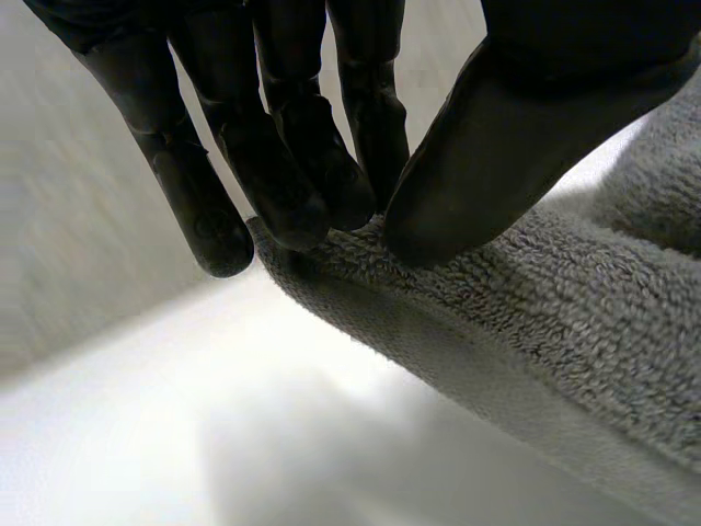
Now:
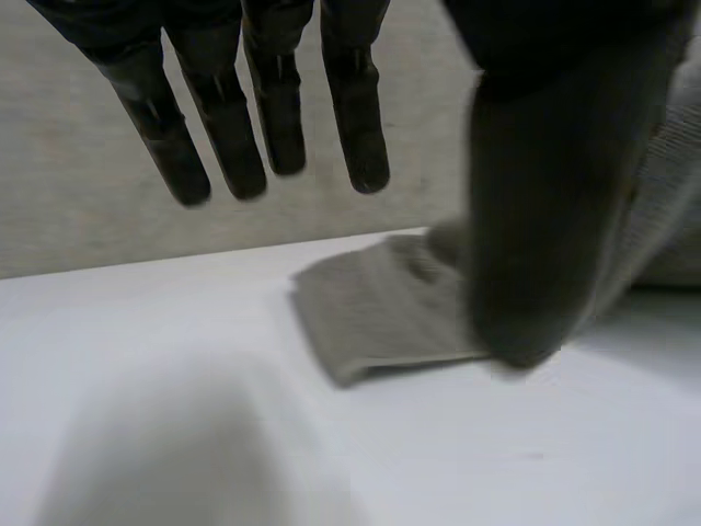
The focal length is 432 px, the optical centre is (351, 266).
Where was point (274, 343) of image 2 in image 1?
[206, 445]
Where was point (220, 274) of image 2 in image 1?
[149, 357]
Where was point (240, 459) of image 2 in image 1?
out of view
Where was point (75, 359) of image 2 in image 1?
out of view
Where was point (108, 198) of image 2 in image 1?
[2, 314]
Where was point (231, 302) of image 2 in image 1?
[160, 397]
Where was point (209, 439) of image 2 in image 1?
out of view
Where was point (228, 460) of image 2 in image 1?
out of view
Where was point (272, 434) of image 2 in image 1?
out of view
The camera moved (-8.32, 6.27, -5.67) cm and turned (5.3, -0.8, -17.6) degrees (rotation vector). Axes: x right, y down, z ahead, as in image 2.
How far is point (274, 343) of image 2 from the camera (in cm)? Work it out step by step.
Same point in image 1: (206, 445)
Lens distortion: small
With the camera's turn undone = (206, 445) rotated by (-5.3, 0.8, 17.6) degrees = (152, 438)
Shift in x = 152 - 274 = -122 px
Pixels from centre = 152 - 351 = -199 px
Depth = (focal length * move right - pixels from centre * move ahead) / shift = (432 * (-8.32) - (-199) * (-5.67)) / (-122) = (-3594.24 - 1128.33) / (-122) = -4722.57 / (-122) = 38.7 cm
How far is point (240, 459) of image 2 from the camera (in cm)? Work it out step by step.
Same point in image 1: out of view, so can't triangulate
Depth by eye: about 26.4 cm
